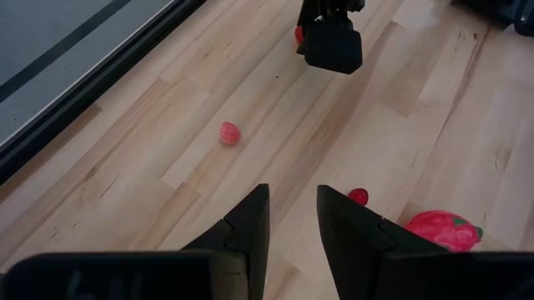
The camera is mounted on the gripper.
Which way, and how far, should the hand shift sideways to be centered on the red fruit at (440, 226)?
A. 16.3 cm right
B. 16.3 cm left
A. 16.3 cm right
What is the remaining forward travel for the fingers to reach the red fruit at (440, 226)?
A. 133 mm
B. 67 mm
A. 133 mm
